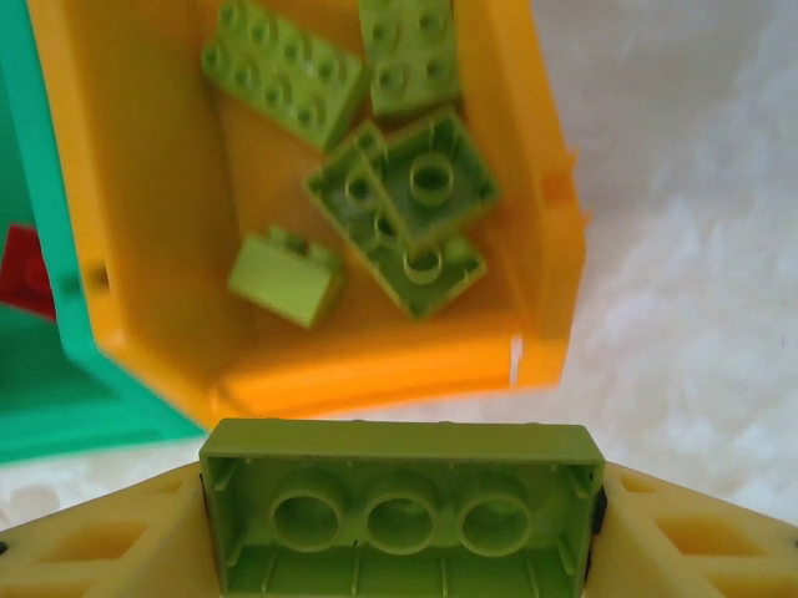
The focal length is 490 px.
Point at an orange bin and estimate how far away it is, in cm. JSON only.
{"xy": [176, 171], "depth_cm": 15.6}
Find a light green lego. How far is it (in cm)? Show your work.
Pixel: (292, 277)
Opposite edges: (270, 309), (303, 241)
Span in pixels = √((303 - 270)² + (309 - 241)²) = 76 px
Real span ≈ 2.6 cm
Depth = focal length · real span / span in pixels = 490 · 2.6 / 76 = 16.8 cm
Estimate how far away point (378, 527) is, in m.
0.086
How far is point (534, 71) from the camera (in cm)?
10.9
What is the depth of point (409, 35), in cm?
16.5
